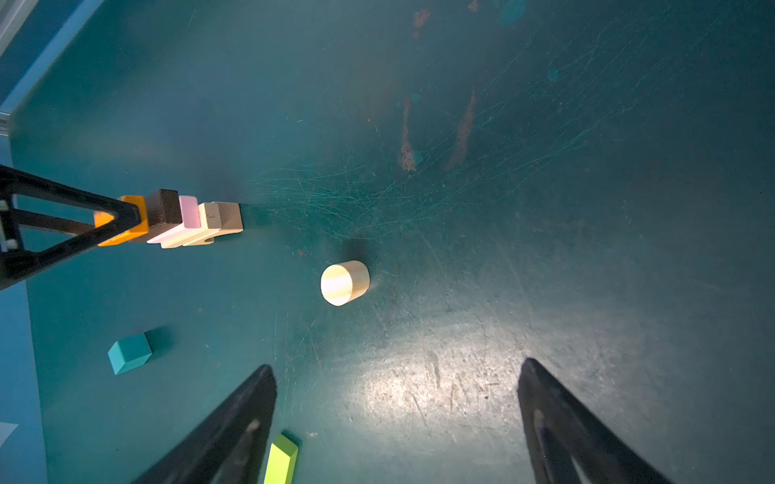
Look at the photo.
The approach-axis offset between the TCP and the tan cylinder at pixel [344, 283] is 11 centimeters.
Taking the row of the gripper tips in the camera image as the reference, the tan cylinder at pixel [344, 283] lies above it.
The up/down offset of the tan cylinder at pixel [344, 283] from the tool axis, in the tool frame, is 5 centimeters down.
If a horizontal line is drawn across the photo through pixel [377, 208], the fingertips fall below it.
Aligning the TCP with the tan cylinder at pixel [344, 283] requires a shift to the left.
